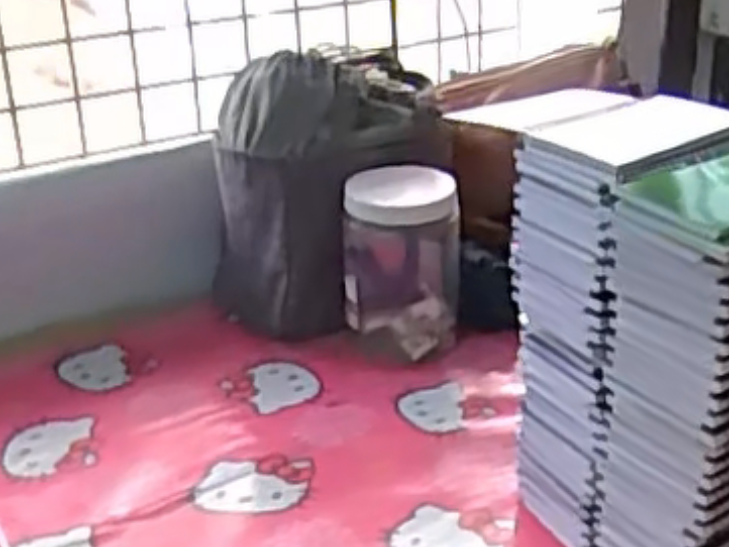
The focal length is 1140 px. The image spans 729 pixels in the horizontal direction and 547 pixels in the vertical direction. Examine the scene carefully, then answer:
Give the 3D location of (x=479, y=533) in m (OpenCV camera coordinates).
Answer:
(0.081, 0.182, 0.800)

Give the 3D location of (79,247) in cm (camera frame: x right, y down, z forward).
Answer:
(-25.1, -2.4, 106.9)

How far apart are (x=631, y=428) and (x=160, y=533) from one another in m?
0.354

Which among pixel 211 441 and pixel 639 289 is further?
pixel 211 441

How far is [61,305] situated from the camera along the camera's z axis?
1096mm

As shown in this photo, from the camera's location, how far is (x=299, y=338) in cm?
105.9

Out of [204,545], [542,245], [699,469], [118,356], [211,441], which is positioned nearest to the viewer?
[699,469]

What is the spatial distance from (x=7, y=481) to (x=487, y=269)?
1.422 ft

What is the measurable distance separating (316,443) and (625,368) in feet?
1.054

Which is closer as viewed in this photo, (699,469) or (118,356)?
(699,469)

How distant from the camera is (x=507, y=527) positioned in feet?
2.651

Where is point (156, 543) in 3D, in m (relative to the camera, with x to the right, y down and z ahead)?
(-0.142, 0.188, 0.832)

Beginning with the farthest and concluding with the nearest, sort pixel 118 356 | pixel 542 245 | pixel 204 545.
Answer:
pixel 118 356 → pixel 204 545 → pixel 542 245

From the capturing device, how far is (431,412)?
947 mm

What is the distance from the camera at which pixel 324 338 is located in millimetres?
1056

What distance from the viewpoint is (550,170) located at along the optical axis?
0.692 m

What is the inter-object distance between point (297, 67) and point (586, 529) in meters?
0.470

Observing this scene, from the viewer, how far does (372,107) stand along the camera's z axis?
106.0 cm

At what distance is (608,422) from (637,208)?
5.82 inches

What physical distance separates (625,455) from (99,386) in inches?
20.01

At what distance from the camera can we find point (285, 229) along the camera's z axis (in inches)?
40.56

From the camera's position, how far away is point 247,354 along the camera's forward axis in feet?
3.467

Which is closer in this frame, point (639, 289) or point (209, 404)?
point (639, 289)
